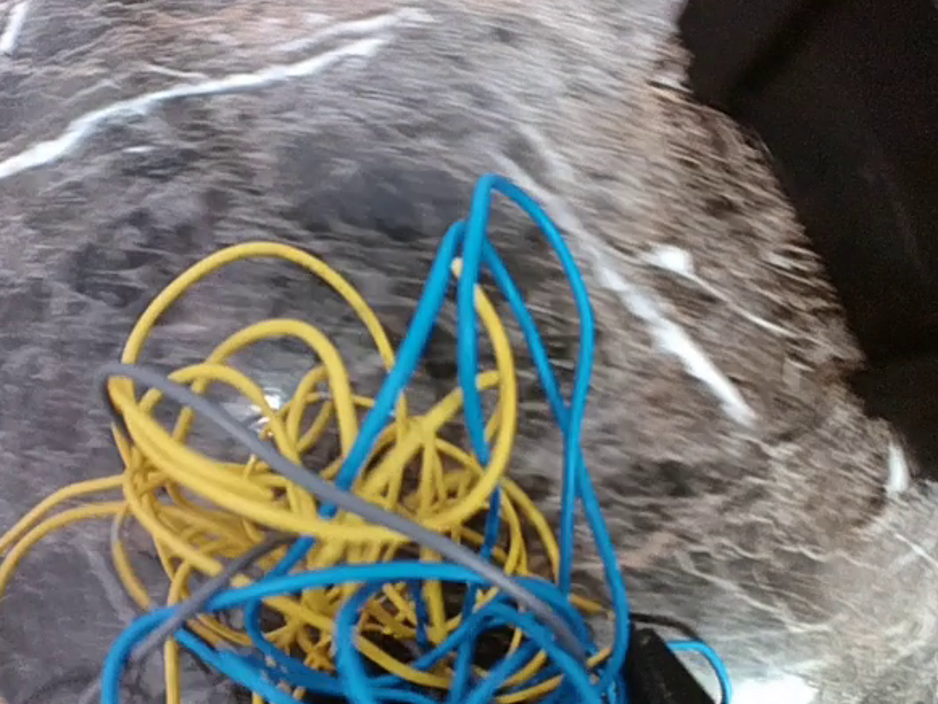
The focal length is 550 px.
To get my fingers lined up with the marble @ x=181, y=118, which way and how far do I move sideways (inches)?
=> Left 3.3 inches.
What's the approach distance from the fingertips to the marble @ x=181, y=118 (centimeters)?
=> 7.1 centimeters.
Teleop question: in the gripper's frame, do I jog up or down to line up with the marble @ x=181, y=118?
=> Up.
